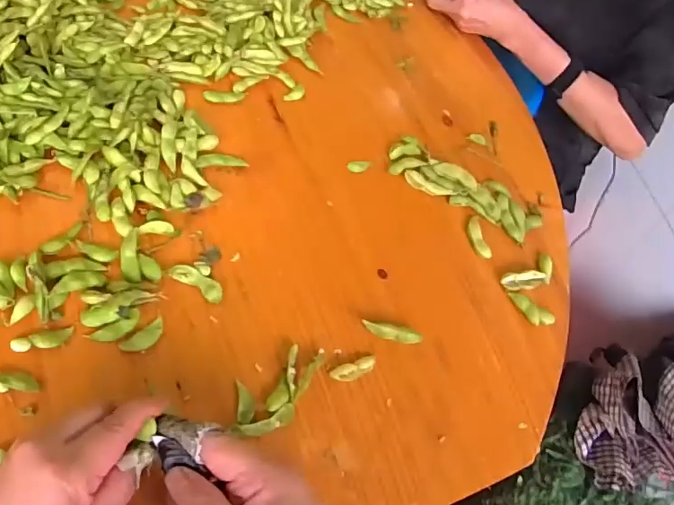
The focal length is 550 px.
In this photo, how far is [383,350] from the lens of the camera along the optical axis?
0.42 meters

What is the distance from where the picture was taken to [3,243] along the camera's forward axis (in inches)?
14.34

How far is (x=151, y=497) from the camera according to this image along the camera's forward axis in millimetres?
306

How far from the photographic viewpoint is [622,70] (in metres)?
0.69

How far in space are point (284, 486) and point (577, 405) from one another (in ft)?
2.43

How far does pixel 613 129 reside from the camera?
724 millimetres

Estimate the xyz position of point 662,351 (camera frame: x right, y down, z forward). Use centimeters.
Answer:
(65.3, 19.1, 93.1)

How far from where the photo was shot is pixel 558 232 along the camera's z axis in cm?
54.9

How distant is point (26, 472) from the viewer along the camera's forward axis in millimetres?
222

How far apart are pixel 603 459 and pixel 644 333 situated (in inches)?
18.26

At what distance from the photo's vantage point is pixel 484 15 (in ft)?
2.22

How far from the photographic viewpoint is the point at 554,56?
27.36 inches

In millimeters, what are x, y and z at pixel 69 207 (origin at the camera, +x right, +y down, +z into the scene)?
(-212, -36, 402)

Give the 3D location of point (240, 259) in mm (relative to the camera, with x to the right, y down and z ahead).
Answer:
(-74, 5, 419)
